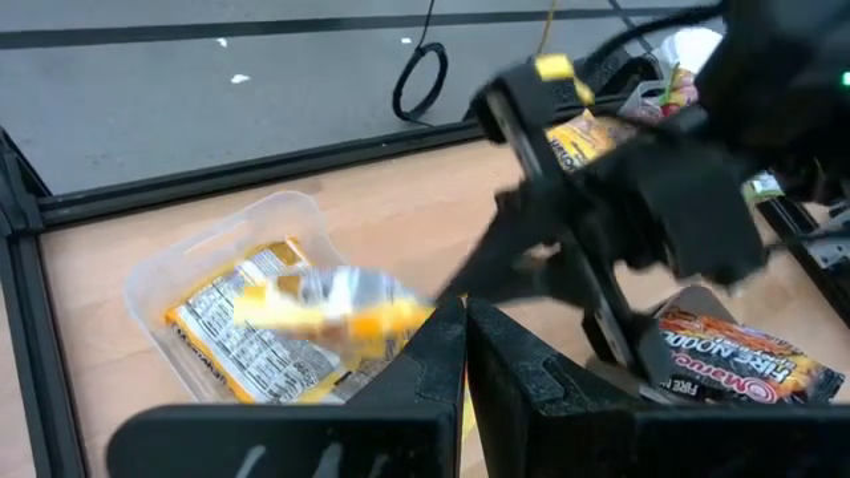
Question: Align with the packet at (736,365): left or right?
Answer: right

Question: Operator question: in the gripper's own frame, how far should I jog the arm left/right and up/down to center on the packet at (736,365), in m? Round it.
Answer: right: 0.24 meters and down: 0.15 meters

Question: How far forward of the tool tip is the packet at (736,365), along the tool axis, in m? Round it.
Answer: 0.19 meters

